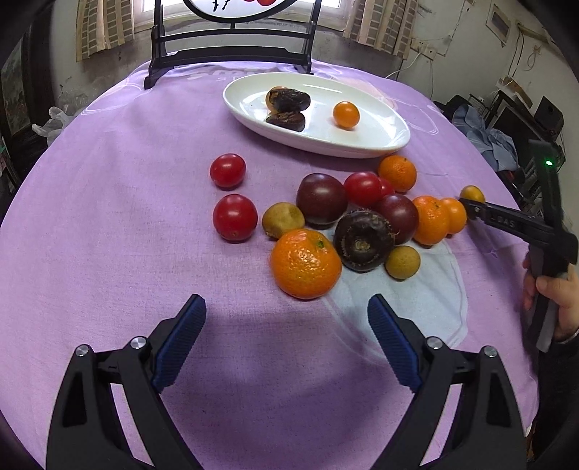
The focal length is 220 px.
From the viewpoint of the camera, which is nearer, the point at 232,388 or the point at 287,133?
the point at 232,388

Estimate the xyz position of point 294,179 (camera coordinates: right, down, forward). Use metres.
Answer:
(0.007, -0.053, 0.197)

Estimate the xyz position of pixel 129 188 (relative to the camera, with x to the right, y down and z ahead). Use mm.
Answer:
(-143, -45, 163)

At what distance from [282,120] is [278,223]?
0.400 ft

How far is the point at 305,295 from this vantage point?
0.121m

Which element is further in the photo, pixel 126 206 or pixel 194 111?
pixel 194 111

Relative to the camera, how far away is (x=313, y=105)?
0.292 m

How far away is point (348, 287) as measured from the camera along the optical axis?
0.146 meters

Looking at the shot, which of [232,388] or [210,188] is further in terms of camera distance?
[210,188]

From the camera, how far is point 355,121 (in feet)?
0.822

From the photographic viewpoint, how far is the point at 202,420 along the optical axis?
8.6 centimetres

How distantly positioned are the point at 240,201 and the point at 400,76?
1.305 meters

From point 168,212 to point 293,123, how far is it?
5.67 inches

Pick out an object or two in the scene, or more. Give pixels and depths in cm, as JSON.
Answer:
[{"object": "mandarin", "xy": [306, 264], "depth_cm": 11.8}]

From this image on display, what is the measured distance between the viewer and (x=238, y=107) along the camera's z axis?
0.803ft

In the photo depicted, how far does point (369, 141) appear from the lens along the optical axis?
25.2 cm

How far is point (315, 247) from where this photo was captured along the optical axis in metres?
0.124

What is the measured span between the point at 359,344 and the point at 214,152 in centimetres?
20.8
